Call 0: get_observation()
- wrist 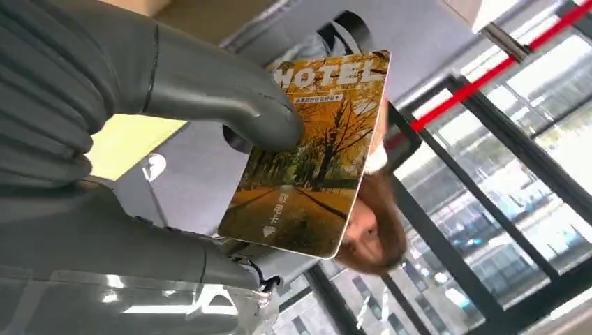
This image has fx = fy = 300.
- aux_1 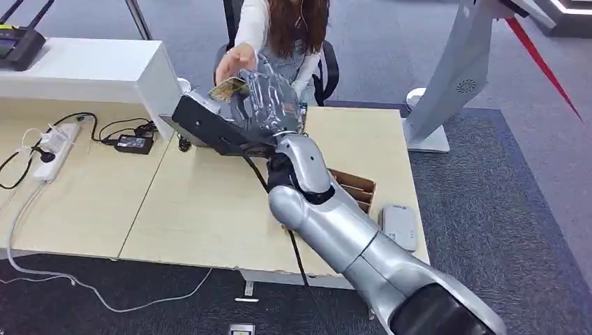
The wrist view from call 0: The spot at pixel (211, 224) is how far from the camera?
3.62 m
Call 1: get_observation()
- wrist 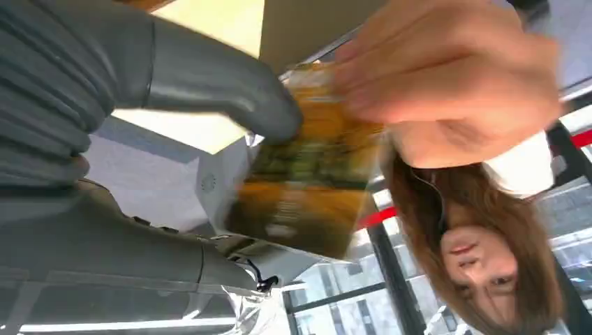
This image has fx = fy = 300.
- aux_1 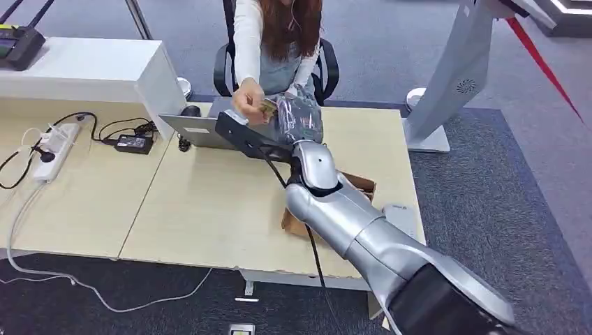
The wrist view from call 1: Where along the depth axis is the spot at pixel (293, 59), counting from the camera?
0.23 m
